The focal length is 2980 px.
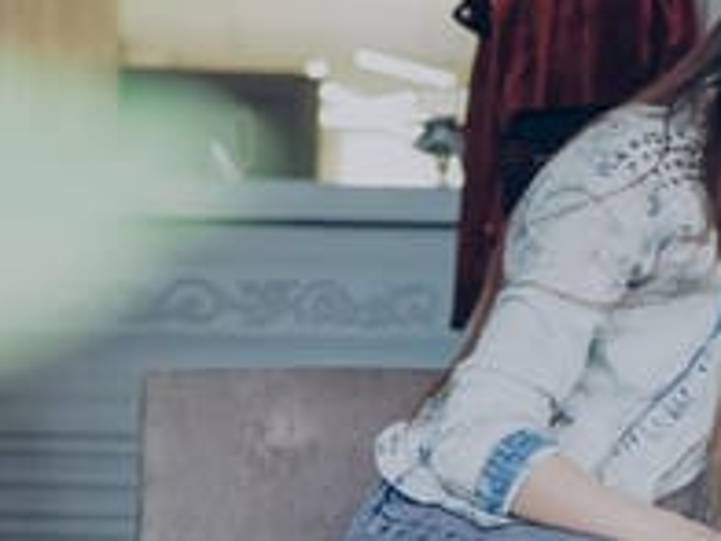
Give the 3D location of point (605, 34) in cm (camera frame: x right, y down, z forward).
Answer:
(33, -32, 401)

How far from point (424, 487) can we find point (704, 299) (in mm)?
286

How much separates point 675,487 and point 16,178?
263 centimetres

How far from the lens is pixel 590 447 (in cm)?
247

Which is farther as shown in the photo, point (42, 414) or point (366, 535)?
point (42, 414)

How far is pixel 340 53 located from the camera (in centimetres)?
683

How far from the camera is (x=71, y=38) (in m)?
6.03

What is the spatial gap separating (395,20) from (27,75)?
1.73 metres

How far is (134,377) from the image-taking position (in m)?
4.91

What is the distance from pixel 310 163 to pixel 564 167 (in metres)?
4.04

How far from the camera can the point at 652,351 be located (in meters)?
2.47

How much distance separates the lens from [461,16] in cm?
411

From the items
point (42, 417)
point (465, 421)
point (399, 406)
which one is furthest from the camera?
point (42, 417)

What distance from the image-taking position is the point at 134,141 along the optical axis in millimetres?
6456

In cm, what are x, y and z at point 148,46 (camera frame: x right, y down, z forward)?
(-48, -51, 688)

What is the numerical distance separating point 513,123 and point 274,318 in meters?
1.36

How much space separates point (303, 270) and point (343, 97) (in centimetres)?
174

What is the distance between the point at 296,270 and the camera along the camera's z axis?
4925 mm

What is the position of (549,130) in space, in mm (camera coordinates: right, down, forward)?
(225, -167, 3550)

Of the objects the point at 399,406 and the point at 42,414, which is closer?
the point at 399,406

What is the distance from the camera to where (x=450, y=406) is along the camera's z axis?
7.84 feet

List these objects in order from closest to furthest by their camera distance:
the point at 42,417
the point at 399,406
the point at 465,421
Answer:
the point at 465,421, the point at 399,406, the point at 42,417
